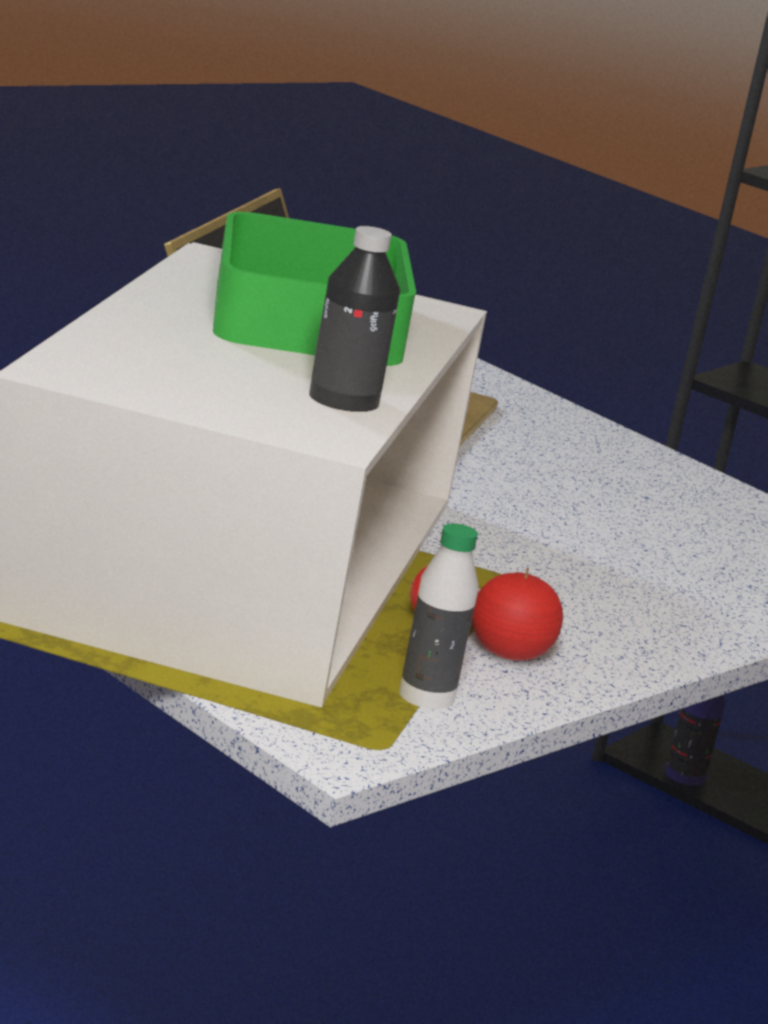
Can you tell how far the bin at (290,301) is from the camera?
197 cm

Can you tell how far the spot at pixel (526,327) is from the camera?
555 cm

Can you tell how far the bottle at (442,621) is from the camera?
182 cm

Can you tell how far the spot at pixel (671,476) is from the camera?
251 cm

